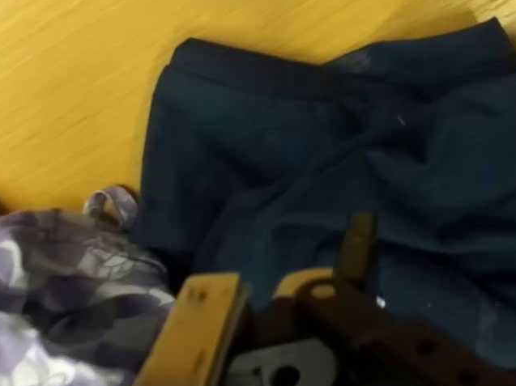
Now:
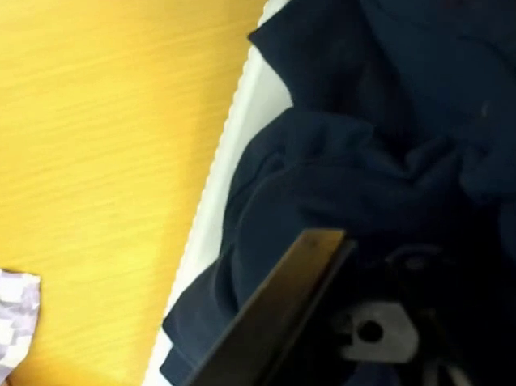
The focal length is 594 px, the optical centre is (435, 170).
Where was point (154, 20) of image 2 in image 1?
out of view
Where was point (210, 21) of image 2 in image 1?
out of view
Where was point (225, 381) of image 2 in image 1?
on the gripper
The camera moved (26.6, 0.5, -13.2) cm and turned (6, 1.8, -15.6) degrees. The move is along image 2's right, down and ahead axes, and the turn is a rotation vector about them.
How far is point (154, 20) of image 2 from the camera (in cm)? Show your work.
Match in image 1: out of view, so can't triangulate
Depth ≈ 36.2 cm
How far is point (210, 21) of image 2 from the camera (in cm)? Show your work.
Match in image 1: out of view, so can't triangulate
Depth ≈ 36.5 cm
